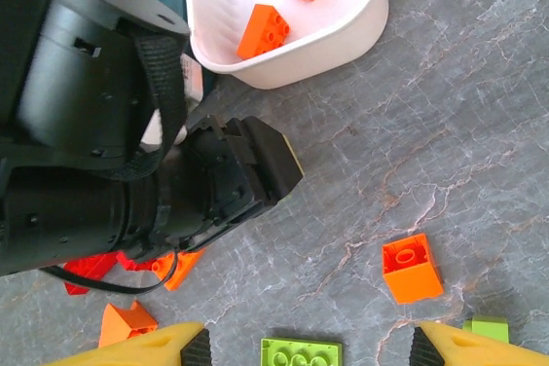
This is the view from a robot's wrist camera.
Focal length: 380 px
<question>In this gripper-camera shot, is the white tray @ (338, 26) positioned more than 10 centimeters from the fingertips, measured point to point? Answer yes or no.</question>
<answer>Yes.</answer>
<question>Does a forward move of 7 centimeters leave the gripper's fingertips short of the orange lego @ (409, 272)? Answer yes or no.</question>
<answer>Yes.</answer>
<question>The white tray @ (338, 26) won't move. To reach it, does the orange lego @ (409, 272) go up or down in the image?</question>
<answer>up</answer>
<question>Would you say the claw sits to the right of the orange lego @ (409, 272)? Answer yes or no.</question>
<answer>No.</answer>
